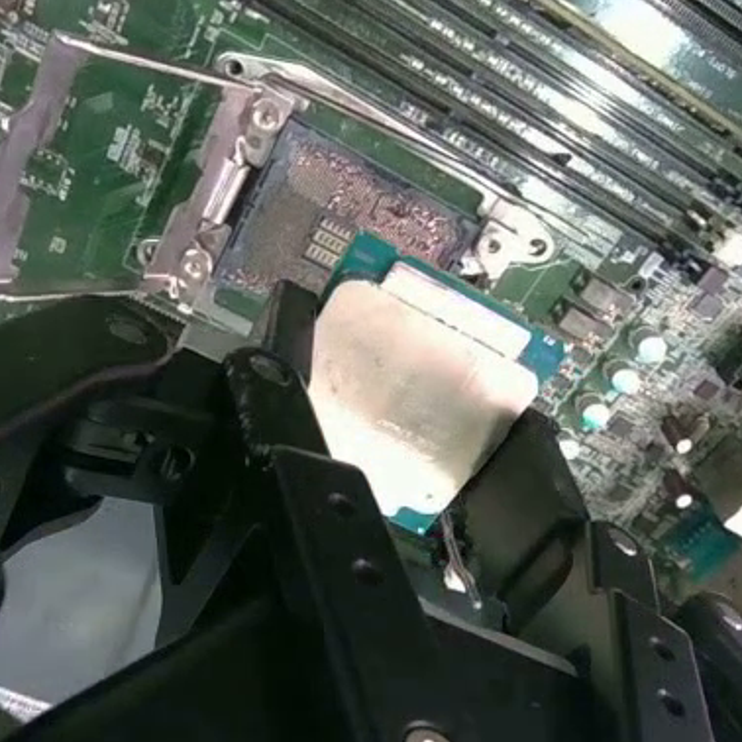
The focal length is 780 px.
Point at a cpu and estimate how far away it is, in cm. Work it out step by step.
Position in the image: (419, 405)
Endpoints: (314, 322), (497, 444)
Apparent size = sqrt((497 - 314)**2 + (444 - 322)**2) = 220 px
Real size ~ 4.3 cm
Depth = focal length * real size / apparent size = 780 * 4.3 / 220 = 15.2 cm
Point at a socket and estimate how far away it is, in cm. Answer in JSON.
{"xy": [340, 203], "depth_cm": 21.3}
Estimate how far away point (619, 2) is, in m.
0.187
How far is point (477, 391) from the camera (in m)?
0.145
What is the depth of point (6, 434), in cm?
8.2
